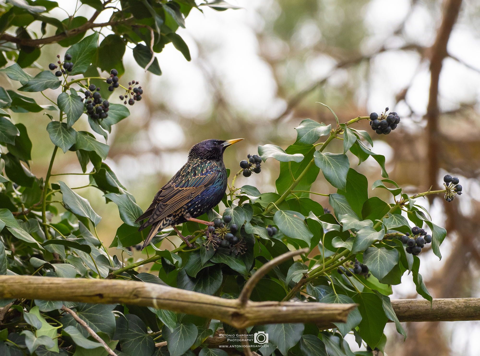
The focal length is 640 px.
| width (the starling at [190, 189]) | 8.0 centimetres |
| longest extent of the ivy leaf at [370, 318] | 7.6 centimetres |
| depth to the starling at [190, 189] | 104.3 centimetres |
